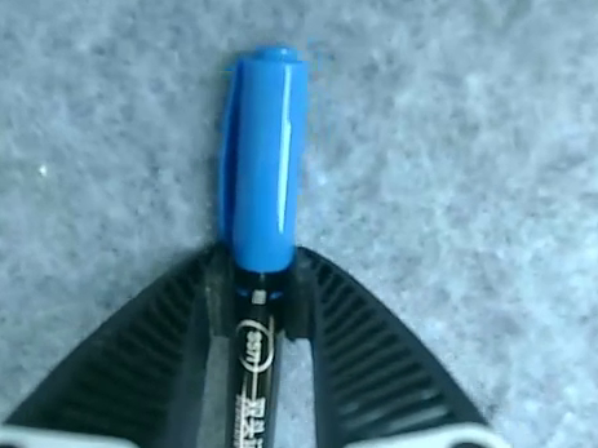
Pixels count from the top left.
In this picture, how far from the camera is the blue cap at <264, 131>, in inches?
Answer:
The camera is 4.6 inches from the blue cap at <264, 131>.
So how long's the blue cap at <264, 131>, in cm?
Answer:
Around 4.6 centimetres long.
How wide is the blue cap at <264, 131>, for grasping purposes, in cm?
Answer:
The blue cap at <264, 131>: about 1.8 centimetres.
